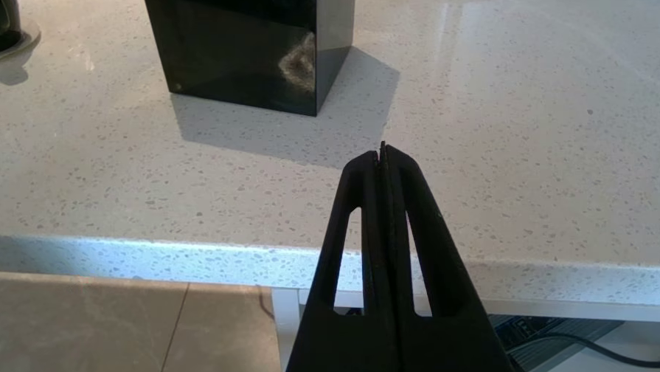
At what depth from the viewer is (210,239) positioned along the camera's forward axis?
273 mm

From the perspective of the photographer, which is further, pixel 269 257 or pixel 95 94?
pixel 95 94

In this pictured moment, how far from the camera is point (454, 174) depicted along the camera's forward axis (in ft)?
1.012

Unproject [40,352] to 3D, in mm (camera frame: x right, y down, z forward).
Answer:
(-680, 391, 1114)

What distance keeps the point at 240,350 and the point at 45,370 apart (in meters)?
0.445

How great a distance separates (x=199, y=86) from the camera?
361 mm

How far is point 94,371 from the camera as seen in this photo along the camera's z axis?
1.085 meters

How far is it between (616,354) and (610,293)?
93.8cm

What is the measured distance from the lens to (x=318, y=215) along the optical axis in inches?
11.24

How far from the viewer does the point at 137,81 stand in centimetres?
39.5

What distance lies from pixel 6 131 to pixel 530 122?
15.33 inches

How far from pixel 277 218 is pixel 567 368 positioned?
38.08 inches

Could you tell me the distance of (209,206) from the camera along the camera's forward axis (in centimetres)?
29.2

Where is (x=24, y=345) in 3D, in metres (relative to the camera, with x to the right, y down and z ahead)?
(-0.727, 0.378, 1.127)

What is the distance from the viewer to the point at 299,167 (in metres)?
0.316

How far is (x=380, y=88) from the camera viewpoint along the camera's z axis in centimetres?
38.3

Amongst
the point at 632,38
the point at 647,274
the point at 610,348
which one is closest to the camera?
the point at 647,274

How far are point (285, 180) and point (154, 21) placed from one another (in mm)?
151

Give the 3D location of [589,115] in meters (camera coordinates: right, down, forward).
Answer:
(0.201, -0.054, 0.357)

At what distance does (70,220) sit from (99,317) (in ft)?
3.349

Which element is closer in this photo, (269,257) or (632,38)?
(269,257)

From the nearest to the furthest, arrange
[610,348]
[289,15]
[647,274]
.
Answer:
[647,274] → [289,15] → [610,348]

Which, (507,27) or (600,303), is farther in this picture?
(507,27)
